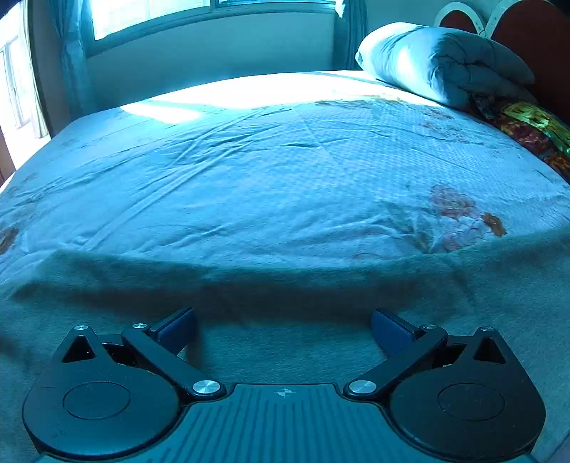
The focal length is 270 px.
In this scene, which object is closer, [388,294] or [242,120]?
[388,294]

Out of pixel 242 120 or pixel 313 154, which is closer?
pixel 313 154

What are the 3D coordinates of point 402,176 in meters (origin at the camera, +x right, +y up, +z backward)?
(0.126, 0.077, -0.260)

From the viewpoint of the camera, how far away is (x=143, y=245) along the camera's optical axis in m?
0.199

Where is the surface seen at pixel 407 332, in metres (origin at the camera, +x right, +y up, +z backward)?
(0.051, -0.035, -0.099)

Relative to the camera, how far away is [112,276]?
0.503ft

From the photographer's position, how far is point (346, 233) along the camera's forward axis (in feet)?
0.652

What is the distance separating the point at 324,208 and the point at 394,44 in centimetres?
82.2

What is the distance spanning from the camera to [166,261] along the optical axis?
6.30 inches

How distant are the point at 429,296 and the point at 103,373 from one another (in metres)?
0.169

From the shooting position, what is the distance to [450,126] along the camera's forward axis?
41.9 centimetres

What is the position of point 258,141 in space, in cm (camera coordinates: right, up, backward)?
(-3.7, 14.7, -34.8)

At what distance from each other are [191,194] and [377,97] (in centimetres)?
53.8

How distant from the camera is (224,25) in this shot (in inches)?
43.29

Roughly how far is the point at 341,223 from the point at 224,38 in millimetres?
1561

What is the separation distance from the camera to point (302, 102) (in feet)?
1.652

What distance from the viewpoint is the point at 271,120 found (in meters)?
0.412

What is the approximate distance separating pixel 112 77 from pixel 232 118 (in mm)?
1371

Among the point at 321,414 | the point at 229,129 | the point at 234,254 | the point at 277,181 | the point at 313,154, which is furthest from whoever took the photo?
the point at 229,129

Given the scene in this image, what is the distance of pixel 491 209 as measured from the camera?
0.214 metres

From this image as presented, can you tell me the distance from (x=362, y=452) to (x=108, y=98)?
1.810 meters

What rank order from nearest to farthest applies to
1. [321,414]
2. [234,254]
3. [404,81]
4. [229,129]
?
[321,414] < [234,254] < [229,129] < [404,81]
